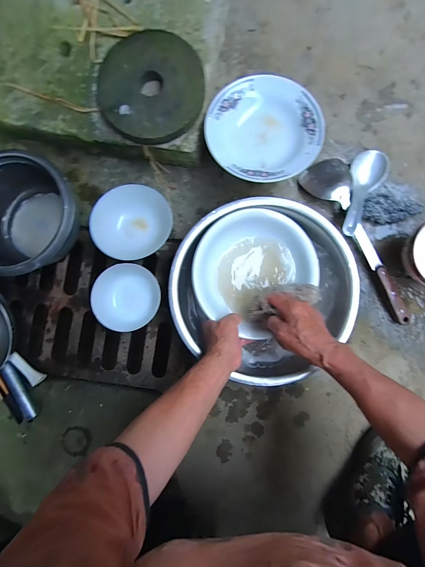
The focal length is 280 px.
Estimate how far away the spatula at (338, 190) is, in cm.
54.7
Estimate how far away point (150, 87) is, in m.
0.489
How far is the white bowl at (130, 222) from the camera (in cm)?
54.5
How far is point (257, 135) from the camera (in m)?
0.464
